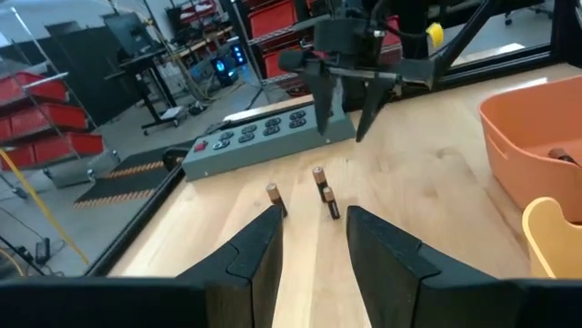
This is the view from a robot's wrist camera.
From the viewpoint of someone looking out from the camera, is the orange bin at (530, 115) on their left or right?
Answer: right
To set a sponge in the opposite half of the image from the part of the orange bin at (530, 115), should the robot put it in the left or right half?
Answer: left
